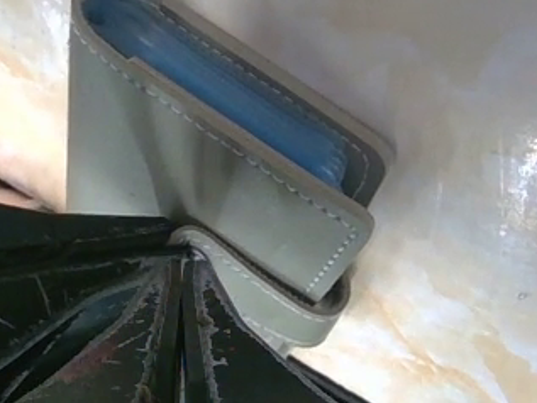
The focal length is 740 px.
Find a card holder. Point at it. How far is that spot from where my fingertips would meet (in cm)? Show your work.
Where the fingertips would meet: pixel (184, 272), depth ≈ 14.9 cm
Card holder: pixel (210, 148), depth ≈ 14.8 cm
Forward = object depth - fingertip depth = 14.8 - 14.9 = -0.1 cm
Right of the fingertips ≈ 0.5 cm
Down from the fingertips ≈ -2.5 cm
Straight-line distance = sqrt(forward^2 + right^2 + down^2) = sqrt((-0.1)^2 + 0.5^2 + (-2.5)^2) = 2.6 cm
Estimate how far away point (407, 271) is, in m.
0.157
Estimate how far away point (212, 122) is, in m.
0.146
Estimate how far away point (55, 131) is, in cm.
22.5
